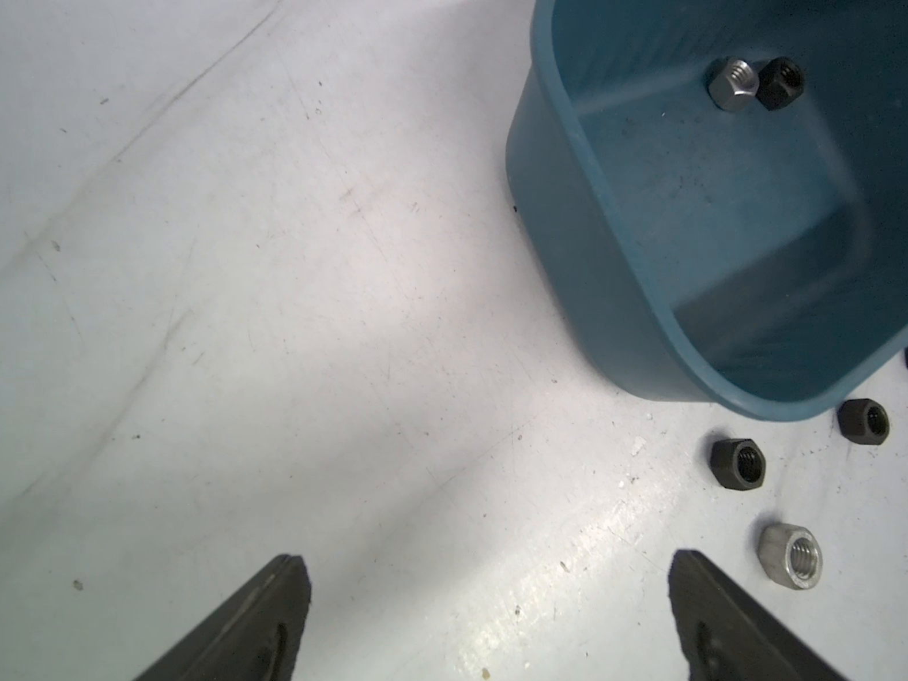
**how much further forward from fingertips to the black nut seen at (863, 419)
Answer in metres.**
0.105 m

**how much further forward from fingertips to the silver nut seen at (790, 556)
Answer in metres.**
0.060 m

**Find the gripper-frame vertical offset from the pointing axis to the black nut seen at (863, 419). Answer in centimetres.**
Down: 3.8 cm

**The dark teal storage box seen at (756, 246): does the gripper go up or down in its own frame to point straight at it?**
Up

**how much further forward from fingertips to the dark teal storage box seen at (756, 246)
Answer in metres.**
0.152 m

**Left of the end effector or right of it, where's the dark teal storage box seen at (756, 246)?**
Right

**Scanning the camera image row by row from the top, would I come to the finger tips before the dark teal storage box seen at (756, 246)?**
No

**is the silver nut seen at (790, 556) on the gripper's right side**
Yes

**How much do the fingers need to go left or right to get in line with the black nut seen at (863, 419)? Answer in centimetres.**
Right: 20.9 cm

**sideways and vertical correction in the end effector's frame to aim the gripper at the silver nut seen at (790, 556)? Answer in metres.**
Right: 0.152 m, then down: 0.079 m

